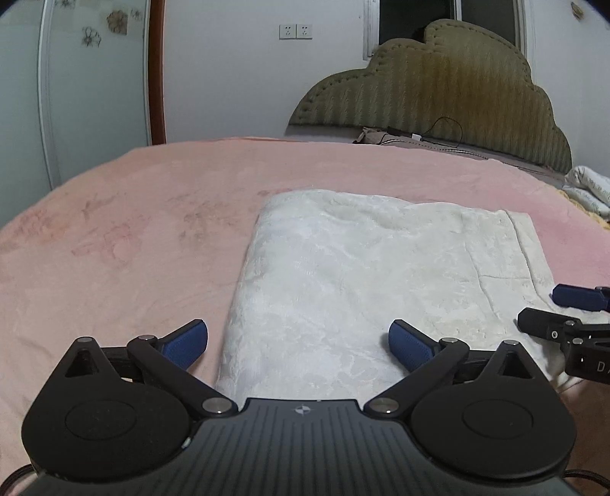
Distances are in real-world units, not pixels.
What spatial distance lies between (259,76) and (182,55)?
47.1 cm

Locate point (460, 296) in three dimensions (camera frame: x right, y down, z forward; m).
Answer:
(0.109, 0.028, 0.172)

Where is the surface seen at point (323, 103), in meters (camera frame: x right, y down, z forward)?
(0.104, -0.752, 1.262)

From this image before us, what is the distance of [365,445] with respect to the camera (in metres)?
0.048

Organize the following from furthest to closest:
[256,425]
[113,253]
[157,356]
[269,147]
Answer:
[269,147], [113,253], [157,356], [256,425]

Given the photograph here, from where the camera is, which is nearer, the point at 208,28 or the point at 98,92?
the point at 98,92

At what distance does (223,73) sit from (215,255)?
4.664 ft

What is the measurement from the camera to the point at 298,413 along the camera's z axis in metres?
0.059

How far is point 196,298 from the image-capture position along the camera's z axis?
182 mm

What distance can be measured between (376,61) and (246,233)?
1.362m

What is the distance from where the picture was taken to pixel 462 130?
50.72 inches

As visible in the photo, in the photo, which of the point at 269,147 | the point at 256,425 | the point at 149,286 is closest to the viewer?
the point at 256,425

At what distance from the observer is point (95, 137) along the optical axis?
33.07 inches

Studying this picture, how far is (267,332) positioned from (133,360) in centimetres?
6.5

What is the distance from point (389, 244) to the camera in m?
0.212

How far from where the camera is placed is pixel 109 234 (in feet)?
0.785

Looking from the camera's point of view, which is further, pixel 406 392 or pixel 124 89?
pixel 124 89

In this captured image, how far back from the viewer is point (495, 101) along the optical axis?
3.845 feet

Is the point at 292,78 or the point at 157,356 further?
the point at 292,78

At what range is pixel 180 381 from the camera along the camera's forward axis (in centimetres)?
7.0

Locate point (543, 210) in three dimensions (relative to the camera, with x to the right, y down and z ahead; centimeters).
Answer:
(45.7, -8.5, 38.6)

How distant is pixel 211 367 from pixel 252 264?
73mm

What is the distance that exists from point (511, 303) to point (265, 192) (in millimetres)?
300
